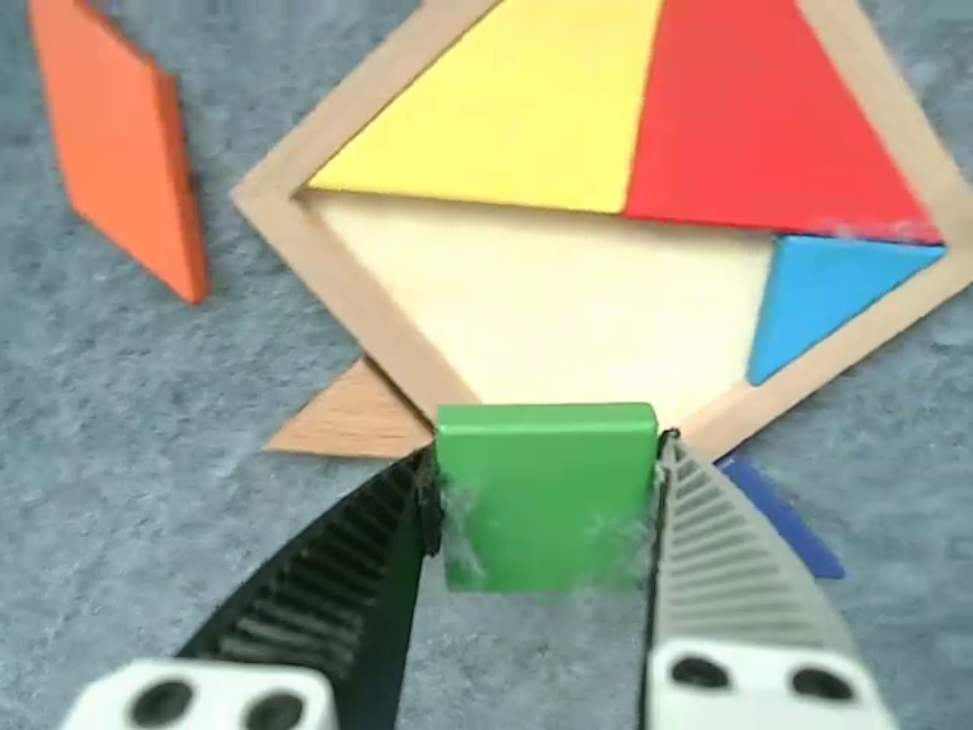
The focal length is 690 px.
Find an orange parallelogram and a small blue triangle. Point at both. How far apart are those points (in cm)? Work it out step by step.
Orange parallelogram: pixel (120, 137), depth ~ 14.8 cm
Small blue triangle: pixel (821, 297), depth ~ 15.1 cm
Offset across the image ~ 15.5 cm
Depth offset = 15.1 - 14.8 = 0.3 cm
Total distance = sqrt(offset across the image**2 + depth offset**2) = sqrt(15.5**2 + 0.3**2) = 15.5 cm
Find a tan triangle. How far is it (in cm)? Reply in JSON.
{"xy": [347, 425], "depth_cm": 16.6}
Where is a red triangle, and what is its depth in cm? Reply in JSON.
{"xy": [753, 123], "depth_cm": 14.1}
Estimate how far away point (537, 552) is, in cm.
13.6
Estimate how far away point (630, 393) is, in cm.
16.6
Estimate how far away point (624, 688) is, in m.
0.198
